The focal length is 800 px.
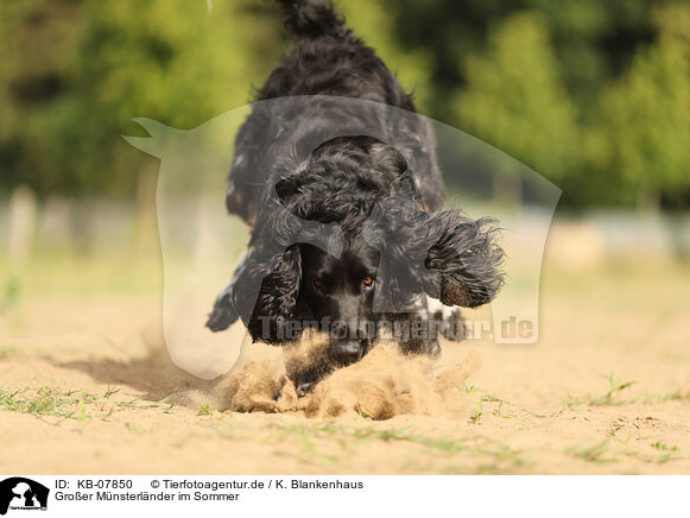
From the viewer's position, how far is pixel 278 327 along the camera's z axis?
456 centimetres

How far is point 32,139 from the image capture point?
21600mm

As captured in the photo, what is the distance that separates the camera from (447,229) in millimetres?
4562

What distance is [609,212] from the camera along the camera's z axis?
2457 centimetres

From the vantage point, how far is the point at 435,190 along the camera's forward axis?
17.6ft

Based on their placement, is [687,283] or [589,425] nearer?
[589,425]

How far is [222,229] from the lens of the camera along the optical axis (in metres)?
6.76

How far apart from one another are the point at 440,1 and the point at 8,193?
15173 millimetres

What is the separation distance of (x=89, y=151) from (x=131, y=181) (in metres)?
3.23

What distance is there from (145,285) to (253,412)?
32.1 feet

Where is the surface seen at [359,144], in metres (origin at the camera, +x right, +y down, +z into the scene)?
(0.08, -0.67, 4.70)

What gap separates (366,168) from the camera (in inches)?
178

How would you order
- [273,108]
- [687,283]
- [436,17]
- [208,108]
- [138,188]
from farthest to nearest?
[436,17]
[138,188]
[687,283]
[208,108]
[273,108]

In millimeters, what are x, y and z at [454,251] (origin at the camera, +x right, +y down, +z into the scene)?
(618, -44, 4527)

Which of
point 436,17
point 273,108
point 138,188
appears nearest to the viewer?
point 273,108

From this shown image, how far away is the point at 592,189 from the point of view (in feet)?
75.8

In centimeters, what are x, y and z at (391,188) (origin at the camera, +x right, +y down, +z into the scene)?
(26, -40, 451)

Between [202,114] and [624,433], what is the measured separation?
1099 cm

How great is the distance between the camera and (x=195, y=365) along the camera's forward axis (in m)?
5.40

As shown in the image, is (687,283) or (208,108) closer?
(208,108)

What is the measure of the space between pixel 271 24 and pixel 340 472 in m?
22.2

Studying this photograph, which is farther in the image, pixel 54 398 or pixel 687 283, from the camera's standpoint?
pixel 687 283

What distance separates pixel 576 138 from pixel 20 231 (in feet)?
47.7
